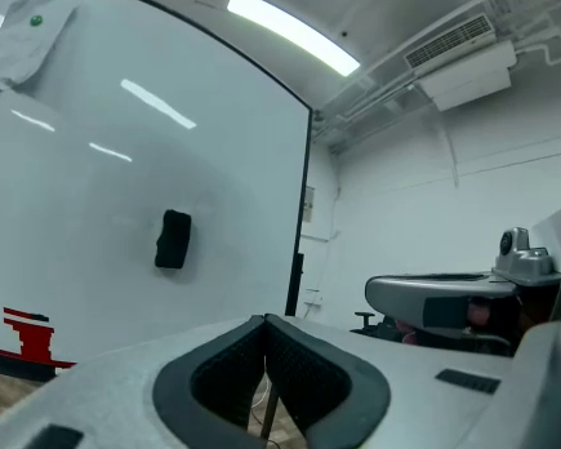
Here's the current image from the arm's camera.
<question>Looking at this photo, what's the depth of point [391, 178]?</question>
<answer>Looks like 2553 mm.</answer>
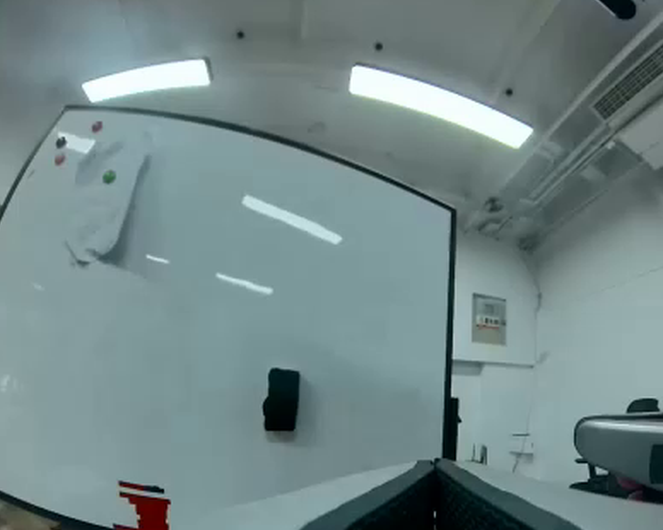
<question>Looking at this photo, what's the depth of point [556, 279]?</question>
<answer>Looks like 2237 mm.</answer>
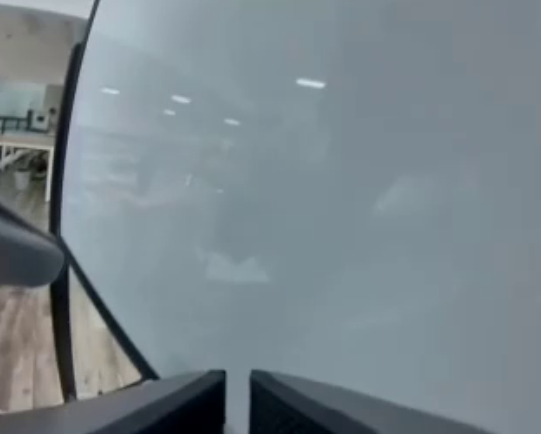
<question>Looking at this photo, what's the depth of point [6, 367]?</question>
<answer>Looks like 707 mm.</answer>
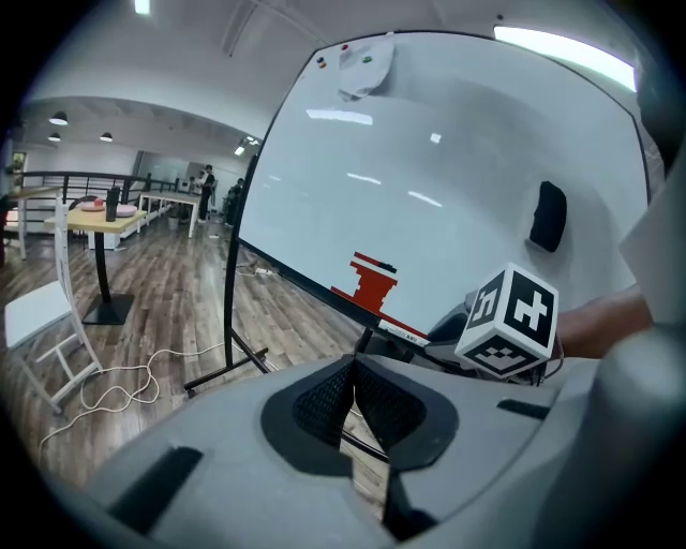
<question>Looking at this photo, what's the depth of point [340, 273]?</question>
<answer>Looks like 360 mm.</answer>
